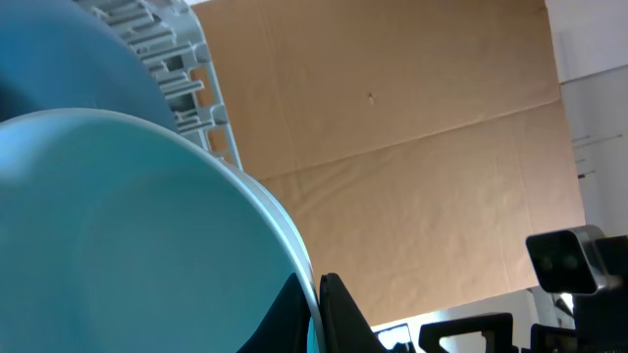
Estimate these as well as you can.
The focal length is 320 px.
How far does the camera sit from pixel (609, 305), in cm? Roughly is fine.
19
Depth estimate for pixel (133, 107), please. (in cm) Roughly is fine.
22
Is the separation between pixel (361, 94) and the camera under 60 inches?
yep
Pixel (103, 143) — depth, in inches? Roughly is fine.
4
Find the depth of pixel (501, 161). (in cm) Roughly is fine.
70
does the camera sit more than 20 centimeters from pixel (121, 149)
nope
